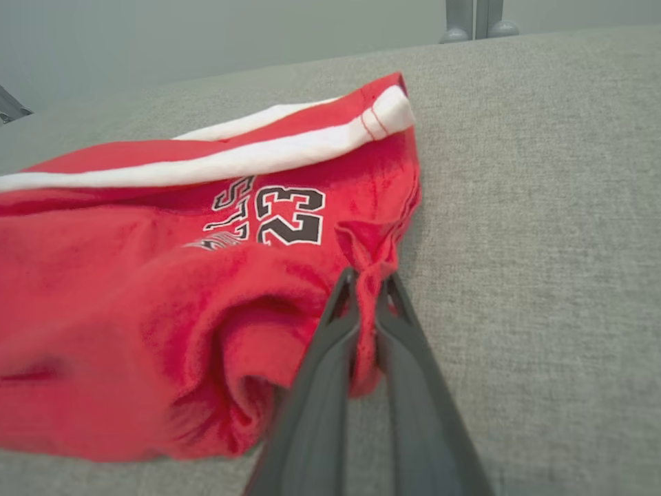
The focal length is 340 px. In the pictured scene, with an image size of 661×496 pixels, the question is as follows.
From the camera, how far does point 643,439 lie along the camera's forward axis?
0.260 ft

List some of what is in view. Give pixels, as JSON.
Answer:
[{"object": "red shorts", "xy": [122, 289]}]

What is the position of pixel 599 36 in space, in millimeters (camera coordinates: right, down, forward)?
(159, -126, 183)

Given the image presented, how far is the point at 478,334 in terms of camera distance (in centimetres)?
10.6

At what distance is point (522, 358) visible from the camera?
0.322 ft

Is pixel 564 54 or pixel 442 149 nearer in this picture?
pixel 442 149

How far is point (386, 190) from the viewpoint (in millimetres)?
136

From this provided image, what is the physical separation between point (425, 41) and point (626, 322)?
1.686 ft

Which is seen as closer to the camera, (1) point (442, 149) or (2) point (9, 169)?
(1) point (442, 149)

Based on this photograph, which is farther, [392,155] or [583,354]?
[392,155]

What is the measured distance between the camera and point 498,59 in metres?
0.193

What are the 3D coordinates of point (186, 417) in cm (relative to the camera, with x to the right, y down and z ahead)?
(-4.2, 5.0, 10.2)

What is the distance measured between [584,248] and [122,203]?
0.198m

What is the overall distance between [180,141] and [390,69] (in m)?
0.139

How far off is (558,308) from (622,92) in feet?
0.406

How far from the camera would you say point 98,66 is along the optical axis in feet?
2.214

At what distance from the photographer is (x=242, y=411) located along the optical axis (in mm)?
107

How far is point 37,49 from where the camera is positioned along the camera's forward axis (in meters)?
0.670
